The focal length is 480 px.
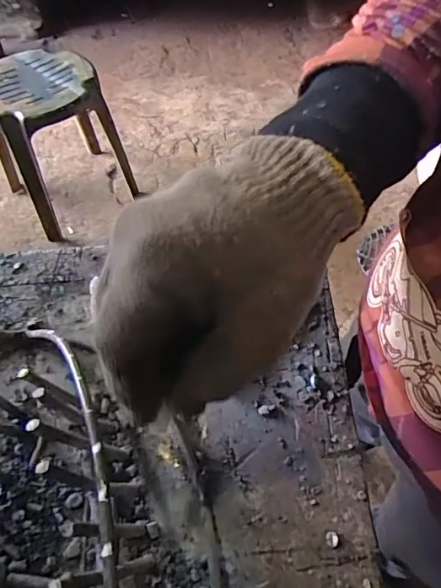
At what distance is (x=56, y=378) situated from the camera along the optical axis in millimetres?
320

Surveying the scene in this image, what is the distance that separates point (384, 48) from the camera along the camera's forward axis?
22.6cm

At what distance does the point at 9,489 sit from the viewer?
285 mm

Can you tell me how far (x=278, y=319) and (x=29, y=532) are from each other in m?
0.18

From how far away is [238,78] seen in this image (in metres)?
1.94

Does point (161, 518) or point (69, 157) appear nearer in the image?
point (161, 518)

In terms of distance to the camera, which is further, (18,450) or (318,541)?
(18,450)

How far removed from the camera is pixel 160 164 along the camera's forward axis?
1.70 metres

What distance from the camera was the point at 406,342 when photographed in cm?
25.7

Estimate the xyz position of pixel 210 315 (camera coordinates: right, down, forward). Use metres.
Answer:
(-0.004, 0.008, 0.193)

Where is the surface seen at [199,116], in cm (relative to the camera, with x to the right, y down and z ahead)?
(-8.1, -69.0, 182.8)

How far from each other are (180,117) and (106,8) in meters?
0.78

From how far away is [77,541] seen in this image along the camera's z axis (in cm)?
27.0

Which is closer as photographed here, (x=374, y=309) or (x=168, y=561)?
(x=168, y=561)

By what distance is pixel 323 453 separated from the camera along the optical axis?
0.28 m

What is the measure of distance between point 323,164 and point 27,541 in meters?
0.24

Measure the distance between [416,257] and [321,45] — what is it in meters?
2.26

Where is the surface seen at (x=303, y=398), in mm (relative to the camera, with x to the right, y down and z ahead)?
(50, 61, 294)

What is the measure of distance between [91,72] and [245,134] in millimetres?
618

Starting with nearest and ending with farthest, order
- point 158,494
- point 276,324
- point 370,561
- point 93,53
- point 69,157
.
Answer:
point 276,324
point 370,561
point 158,494
point 69,157
point 93,53

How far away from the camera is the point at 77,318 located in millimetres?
339

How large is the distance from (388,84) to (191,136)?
1616 millimetres

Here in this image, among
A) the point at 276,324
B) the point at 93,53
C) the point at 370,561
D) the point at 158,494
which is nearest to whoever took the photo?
the point at 276,324
